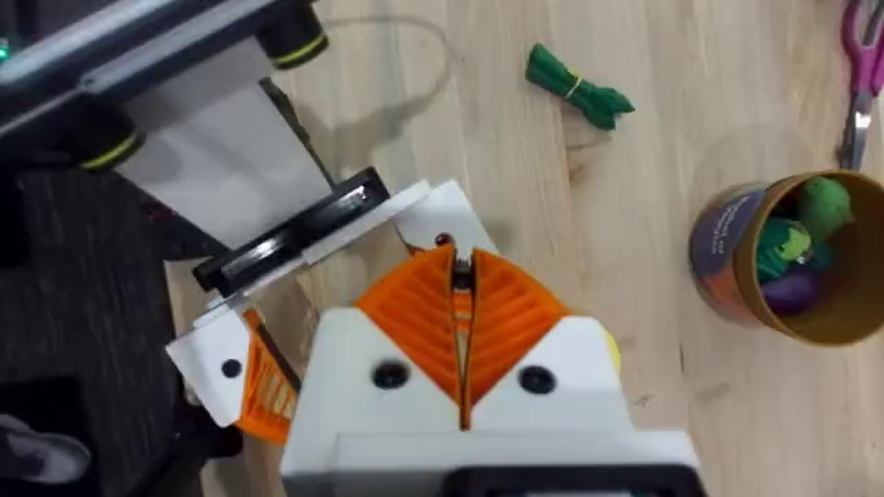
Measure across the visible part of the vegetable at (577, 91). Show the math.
Actual size: about 9.4 cm
Opposite edges: (527, 61), (618, 116)
Size in pixels = sqrt((618 - 527)^2 + (116 - 61)^2) = 106 px
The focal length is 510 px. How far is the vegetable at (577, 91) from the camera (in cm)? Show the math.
Depth = focal length * actual size / size in pixels = 510 * 9.4 / 106 = 45.2 cm
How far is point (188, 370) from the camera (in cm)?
25.6
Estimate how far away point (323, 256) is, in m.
0.248
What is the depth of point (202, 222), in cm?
20.9
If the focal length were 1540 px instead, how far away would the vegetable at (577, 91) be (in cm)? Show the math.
Depth = focal length * actual size / size in pixels = 1540 * 9.4 / 106 = 136.6 cm
